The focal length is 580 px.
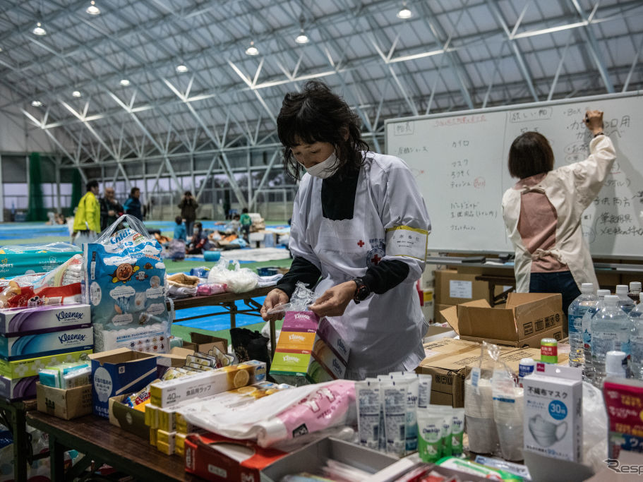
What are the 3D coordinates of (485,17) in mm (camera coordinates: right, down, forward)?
(4365, -5937, 15337)

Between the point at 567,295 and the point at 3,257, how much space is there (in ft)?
10.5

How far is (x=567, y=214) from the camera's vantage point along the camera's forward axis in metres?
3.60

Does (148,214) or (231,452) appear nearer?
(231,452)

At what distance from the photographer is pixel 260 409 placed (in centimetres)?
139

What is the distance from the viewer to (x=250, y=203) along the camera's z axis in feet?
90.1

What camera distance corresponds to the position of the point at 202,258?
1321cm

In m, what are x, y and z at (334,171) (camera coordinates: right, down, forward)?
(0.05, -0.25, 2.05)

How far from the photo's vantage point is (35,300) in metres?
2.33

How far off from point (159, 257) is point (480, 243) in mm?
3105

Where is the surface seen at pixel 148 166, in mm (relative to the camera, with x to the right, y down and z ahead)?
(-9441, -4087, 31947)

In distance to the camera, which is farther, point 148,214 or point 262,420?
point 148,214

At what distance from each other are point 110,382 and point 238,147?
83.2 ft

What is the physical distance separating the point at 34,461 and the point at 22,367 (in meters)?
1.02

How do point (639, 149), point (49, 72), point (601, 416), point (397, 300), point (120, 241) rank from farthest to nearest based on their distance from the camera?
point (49, 72), point (639, 149), point (120, 241), point (397, 300), point (601, 416)

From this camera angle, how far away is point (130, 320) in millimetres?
2352

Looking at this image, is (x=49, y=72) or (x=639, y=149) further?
(x=49, y=72)

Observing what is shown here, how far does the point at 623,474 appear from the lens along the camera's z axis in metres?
1.07

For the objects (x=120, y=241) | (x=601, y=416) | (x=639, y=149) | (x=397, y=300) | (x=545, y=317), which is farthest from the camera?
(x=639, y=149)

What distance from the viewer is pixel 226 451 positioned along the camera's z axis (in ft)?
4.31

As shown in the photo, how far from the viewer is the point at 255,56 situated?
2072cm

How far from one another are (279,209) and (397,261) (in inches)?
1004

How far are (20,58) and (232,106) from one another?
10445 millimetres
